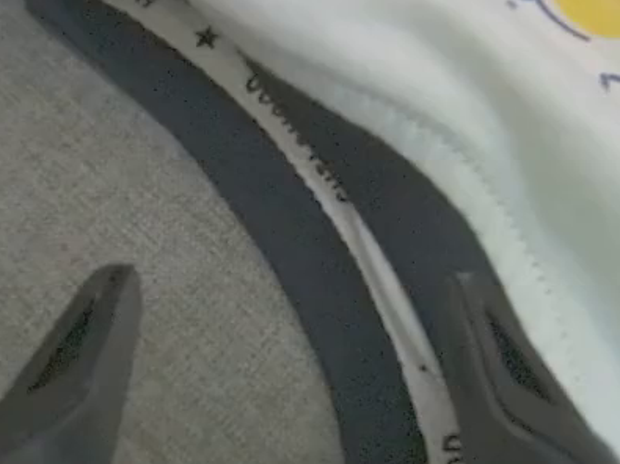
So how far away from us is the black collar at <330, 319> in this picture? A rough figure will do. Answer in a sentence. The distance from the camera to the black collar at <330, 319> is 12 centimeters.
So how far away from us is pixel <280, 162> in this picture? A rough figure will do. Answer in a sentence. The distance from the camera to pixel <280, 162> is 13 centimeters.
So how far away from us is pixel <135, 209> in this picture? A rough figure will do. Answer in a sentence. The distance from the camera to pixel <135, 209> is 13 centimeters.
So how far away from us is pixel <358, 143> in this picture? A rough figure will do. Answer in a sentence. The distance from the camera to pixel <358, 143> is 13 centimeters.
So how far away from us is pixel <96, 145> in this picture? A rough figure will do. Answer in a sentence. The distance from the camera to pixel <96, 145> is 13 centimeters.
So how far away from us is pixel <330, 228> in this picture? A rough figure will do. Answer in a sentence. The distance from the camera to pixel <330, 228> is 12 centimeters.
